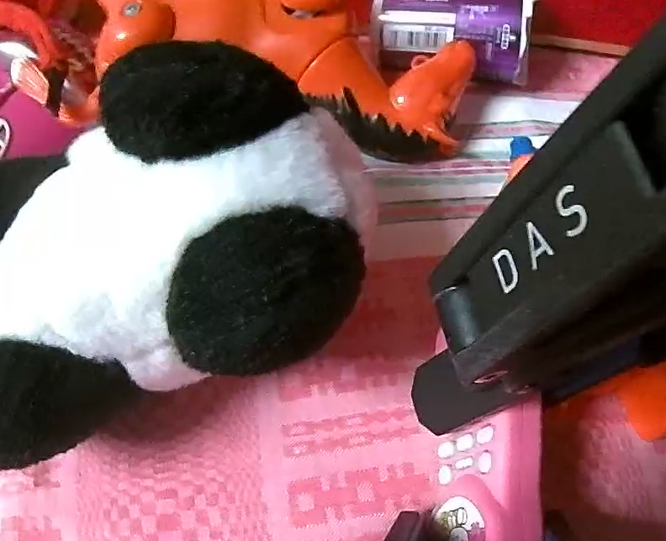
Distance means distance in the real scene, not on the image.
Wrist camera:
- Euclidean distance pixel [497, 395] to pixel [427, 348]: 6.2 cm
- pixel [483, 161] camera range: 24.4 cm
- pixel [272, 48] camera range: 22.8 cm
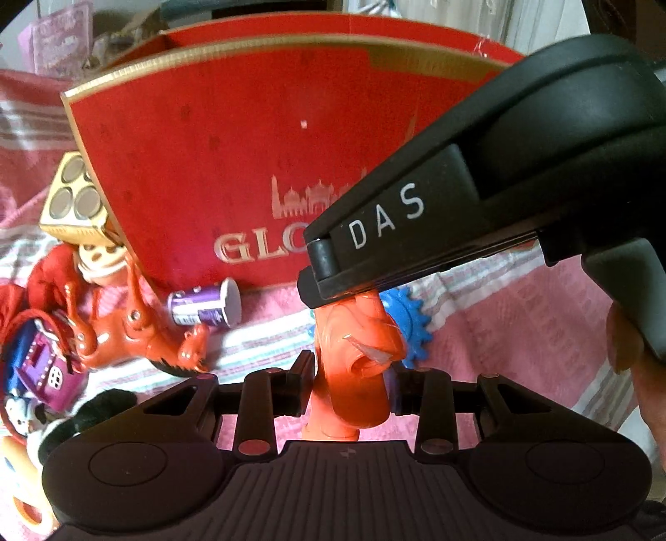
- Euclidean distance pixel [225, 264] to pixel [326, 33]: 33.9 cm
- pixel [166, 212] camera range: 21.8 cm
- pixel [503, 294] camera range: 35.8 cm
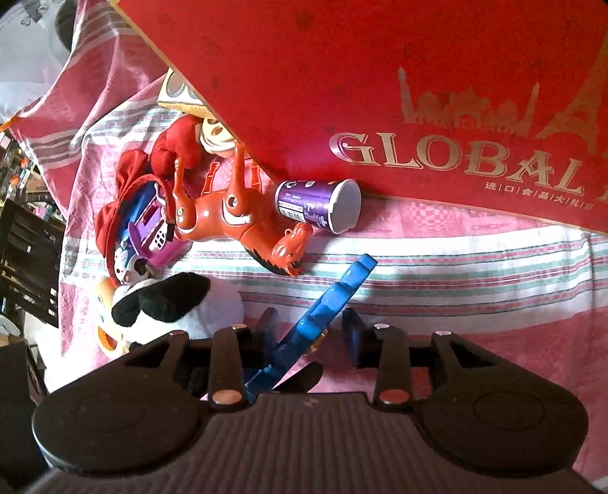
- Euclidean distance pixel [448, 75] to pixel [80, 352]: 57.5 cm
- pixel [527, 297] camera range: 18.2 cm
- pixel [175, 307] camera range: 19.7 cm
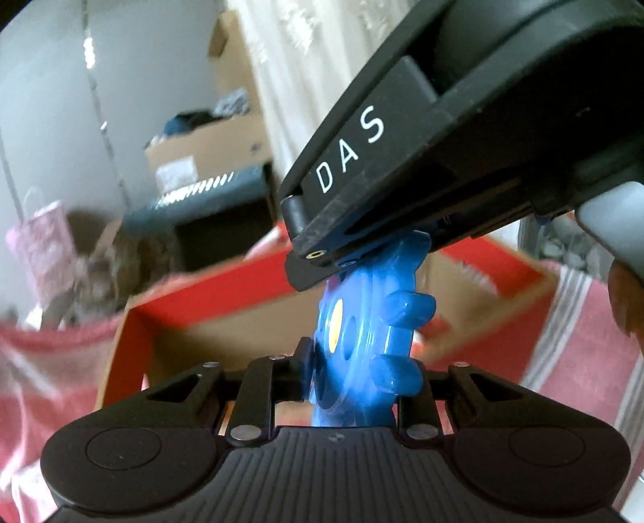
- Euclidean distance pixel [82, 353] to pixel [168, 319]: 24.3 cm
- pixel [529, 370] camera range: 43.3 cm
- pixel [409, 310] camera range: 7.7 cm
